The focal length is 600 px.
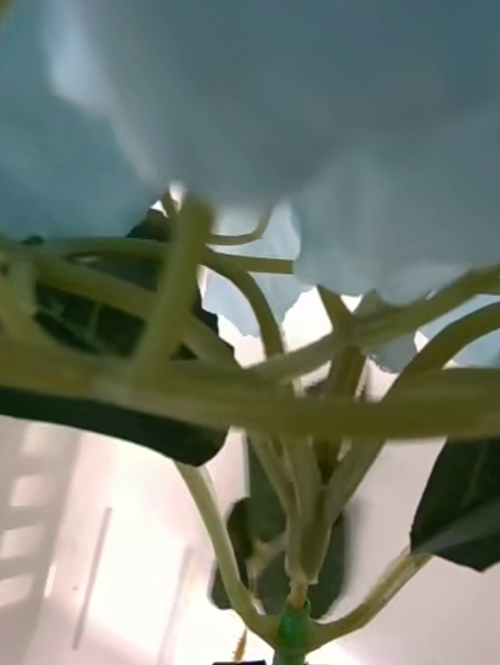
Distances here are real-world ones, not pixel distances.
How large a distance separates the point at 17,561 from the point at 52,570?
0.074ft

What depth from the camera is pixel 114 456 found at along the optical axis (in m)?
0.276

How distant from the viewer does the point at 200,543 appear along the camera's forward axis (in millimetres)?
252

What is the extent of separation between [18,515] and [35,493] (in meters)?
0.012

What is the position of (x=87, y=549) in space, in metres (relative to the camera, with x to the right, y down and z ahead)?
(-0.078, 0.104, 0.280)

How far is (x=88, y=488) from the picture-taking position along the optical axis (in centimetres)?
28.2

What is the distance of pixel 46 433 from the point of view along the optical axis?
0.270 meters

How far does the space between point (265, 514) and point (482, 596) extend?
0.083 m

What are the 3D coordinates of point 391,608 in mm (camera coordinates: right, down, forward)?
(53, 103, 212)

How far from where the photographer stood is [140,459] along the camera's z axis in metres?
0.270

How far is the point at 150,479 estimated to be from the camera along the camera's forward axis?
266 millimetres

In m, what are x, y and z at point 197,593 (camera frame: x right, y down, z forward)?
(-0.023, 0.114, 0.250)

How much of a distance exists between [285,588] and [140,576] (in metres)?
0.085

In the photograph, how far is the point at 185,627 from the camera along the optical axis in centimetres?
25.2

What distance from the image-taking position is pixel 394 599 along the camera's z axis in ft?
0.693

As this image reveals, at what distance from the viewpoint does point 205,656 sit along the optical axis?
246mm
